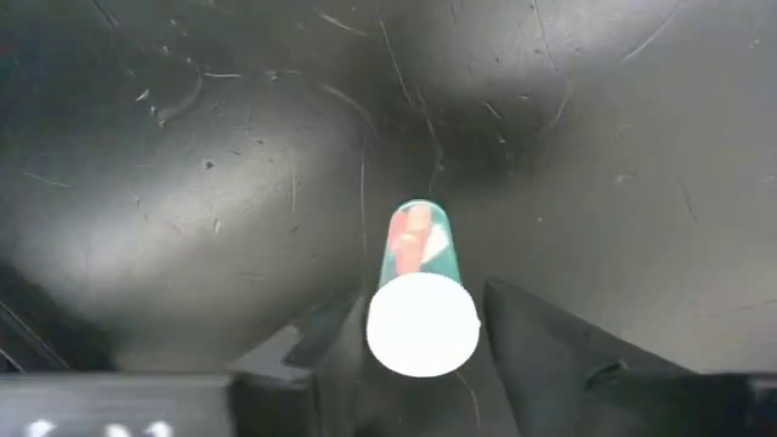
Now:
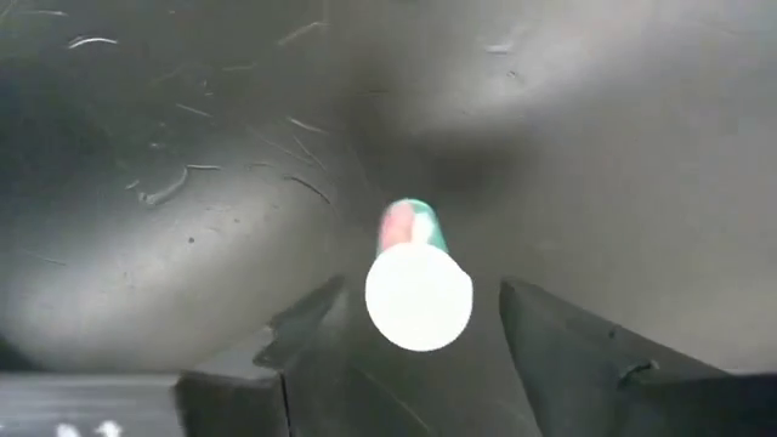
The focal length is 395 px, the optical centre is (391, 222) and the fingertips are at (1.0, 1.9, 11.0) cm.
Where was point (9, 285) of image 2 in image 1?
[21, 212]
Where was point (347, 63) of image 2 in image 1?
out of view
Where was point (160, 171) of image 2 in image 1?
[173, 79]
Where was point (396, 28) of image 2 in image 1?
out of view
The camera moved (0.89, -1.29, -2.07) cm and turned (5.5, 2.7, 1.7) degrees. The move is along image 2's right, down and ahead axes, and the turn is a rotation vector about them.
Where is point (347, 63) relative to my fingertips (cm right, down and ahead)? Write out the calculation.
Same point in image 1: out of view, so can't triangulate
Estimated depth ≈ 14.2 cm
Right of the camera = (x - centre x) × depth / focal length = (347 - 391) × 14.2 / 395 = -1.6 cm
Down from the camera = (y - centre y) × depth / focal length = (63 - 222) × 14.2 / 395 = -5.7 cm
From the fingertips = (right, down, depth) - fingertips = (-1.6, -5.7, 14.2) - (1.0, 1.9, 11.0) = (-2.6, -7.6, 3.2) cm
Is that point where the fingertips would close? no
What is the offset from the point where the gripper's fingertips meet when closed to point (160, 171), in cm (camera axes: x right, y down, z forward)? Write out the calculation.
Same point in image 1: (173, 79)
Lens distortion: small
With the camera's turn undone = (173, 79) rotated by (-5.5, -2.7, -1.7) degrees = (151, 124)
Shift in y = 124 - 171 = -47 px
Pixels from centre = 124 - 222 = -98 px
Depth = (focal length × move down - pixels from centre × move ahead) / shift = (395 × (-1.29) - (-98) × (-2.07)) / (-47) = (-509.55 - 202.86) / (-47) = -712.41 / (-47) = 15.2 cm
Right of the camera = (x - centre x) × depth / focal length = (160 - 391) × 15.2 / 395 = -8.9 cm
Down from the camera = (y - centre y) × depth / focal length = (171 - 222) × 15.2 / 395 = -2.0 cm
From the fingertips = (right, down, depth) - fingertips = (-8.9, -2.0, 15.2) - (1.0, 1.9, 11.0) = (-9.9, -3.9, 4.2) cm
Is that point where the fingertips would close? no
